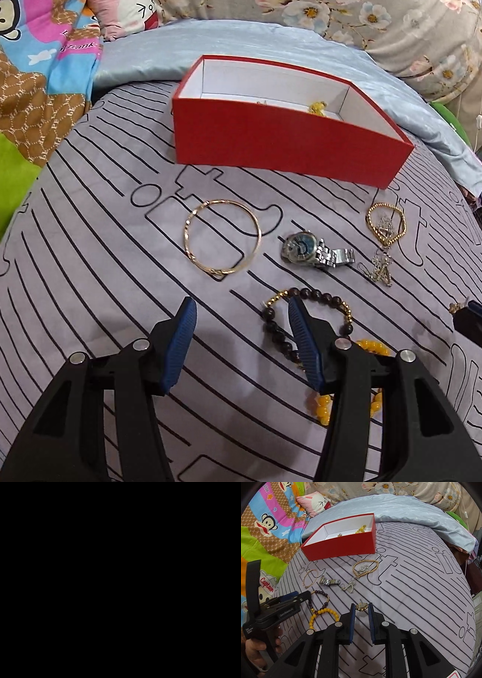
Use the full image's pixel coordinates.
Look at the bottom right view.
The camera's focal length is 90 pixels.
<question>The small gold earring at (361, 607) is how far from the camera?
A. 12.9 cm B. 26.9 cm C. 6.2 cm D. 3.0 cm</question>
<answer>A</answer>
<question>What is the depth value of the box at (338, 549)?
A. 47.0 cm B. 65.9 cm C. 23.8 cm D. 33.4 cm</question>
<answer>C</answer>
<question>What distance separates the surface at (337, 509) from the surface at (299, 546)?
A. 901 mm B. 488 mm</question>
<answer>B</answer>
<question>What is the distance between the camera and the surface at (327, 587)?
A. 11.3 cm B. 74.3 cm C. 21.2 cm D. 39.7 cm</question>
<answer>C</answer>
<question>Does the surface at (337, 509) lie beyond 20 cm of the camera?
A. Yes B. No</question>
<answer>A</answer>
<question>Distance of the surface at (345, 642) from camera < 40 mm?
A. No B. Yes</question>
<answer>A</answer>
